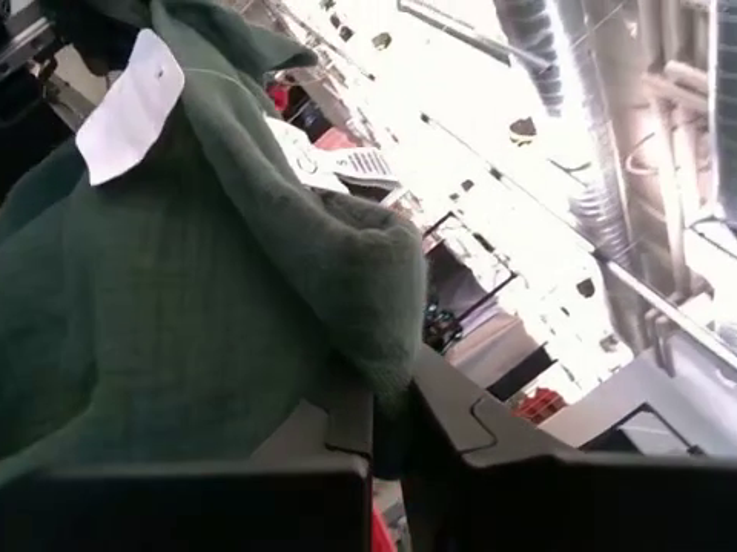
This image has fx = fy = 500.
<question>Estimate how far from the lens the spot at pixel x=215, y=339 is.</question>
<answer>9.8 cm</answer>
<question>Estimate how far from the lens the spot at pixel x=135, y=390 is.</question>
<answer>9.5 cm</answer>
<question>Estimate how far from the lens the spot at pixel x=34, y=29 is.</question>
<answer>24.8 cm</answer>
<question>Estimate how far from the lens the spot at pixel x=17, y=109 is.</question>
<answer>26.6 cm</answer>
<question>Estimate how far from the lens the spot at pixel x=372, y=341 is.</question>
<answer>8.7 cm</answer>
